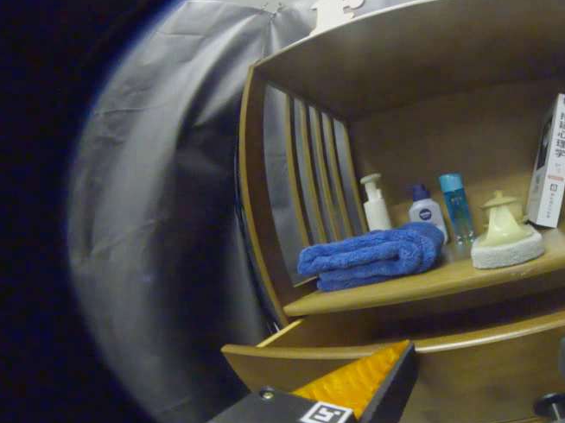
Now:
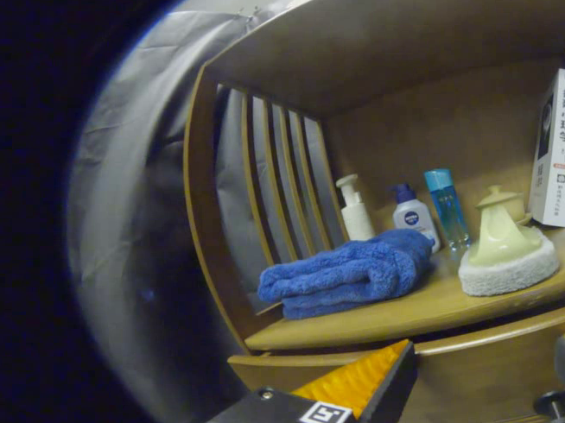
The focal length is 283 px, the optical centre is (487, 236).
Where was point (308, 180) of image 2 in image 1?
[336, 176]
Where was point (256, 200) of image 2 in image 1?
[296, 190]
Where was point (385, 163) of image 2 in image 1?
[403, 165]
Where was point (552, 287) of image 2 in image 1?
[539, 264]
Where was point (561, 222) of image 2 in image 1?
[552, 223]
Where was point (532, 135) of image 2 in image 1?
[533, 149]
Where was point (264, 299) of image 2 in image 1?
[303, 273]
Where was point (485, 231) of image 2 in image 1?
[492, 223]
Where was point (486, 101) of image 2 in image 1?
[495, 116]
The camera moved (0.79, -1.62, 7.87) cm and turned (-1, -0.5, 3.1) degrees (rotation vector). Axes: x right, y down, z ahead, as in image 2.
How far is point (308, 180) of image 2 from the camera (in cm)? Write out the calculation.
Same point in image 1: (336, 176)
Lens distortion: too large to triangulate
Depth by eye: about 39.3 cm
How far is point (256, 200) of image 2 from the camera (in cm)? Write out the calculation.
Same point in image 1: (296, 190)
Lens distortion: too large to triangulate
Depth by eye: about 25.8 cm
